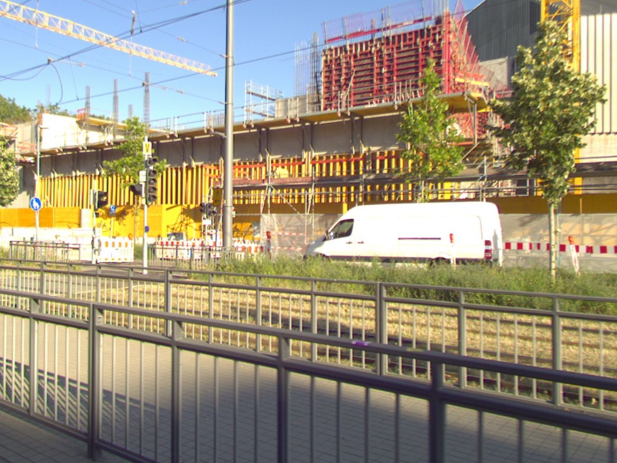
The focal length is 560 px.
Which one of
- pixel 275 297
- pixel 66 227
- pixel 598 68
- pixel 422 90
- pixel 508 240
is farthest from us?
pixel 66 227

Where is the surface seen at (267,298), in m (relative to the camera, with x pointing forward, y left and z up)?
(11.93, 0.89, -1.38)

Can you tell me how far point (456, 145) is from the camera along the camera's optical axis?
2296 centimetres

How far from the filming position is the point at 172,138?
1498 inches

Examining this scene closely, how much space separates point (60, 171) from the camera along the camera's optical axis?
44.5m

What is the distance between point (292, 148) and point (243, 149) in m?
3.67

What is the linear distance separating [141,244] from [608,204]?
22.1 m

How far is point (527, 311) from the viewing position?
1095 cm

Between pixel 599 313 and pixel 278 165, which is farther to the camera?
pixel 278 165

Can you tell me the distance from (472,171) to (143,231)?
64.8ft

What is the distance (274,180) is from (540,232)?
1199 cm

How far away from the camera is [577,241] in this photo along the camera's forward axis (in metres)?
21.2

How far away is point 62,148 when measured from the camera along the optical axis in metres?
41.9

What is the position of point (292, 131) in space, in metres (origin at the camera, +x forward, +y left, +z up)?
(33.22, 1.03, 5.78)

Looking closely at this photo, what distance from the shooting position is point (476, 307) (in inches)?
450

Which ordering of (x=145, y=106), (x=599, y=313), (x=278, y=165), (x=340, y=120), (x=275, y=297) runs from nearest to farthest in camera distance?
1. (x=599, y=313)
2. (x=275, y=297)
3. (x=278, y=165)
4. (x=340, y=120)
5. (x=145, y=106)

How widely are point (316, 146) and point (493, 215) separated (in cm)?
1526

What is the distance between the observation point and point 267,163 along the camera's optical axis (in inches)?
1135

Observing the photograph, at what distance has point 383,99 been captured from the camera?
93.5ft

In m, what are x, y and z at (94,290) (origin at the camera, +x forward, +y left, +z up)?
(12.36, 4.95, -1.34)

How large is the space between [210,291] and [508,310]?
19.7ft

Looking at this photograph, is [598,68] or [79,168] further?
[79,168]

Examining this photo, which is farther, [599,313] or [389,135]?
[389,135]
